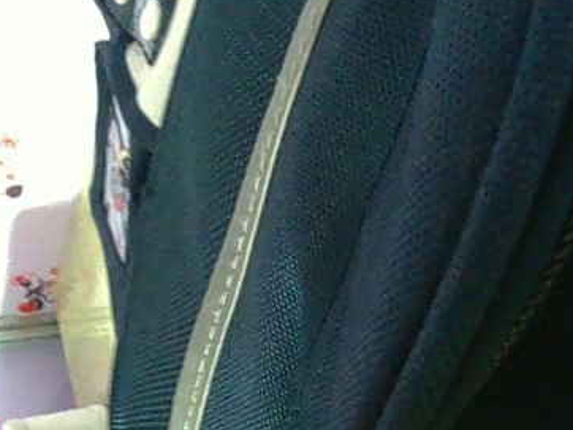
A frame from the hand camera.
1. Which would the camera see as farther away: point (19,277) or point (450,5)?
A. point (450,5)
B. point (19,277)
B
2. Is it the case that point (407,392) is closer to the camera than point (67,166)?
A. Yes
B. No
A
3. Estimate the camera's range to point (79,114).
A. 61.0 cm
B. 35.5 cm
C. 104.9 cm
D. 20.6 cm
A
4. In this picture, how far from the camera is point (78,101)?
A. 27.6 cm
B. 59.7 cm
B
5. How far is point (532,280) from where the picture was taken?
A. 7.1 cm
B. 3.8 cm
A
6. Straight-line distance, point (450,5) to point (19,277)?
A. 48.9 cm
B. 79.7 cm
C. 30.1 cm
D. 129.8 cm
B
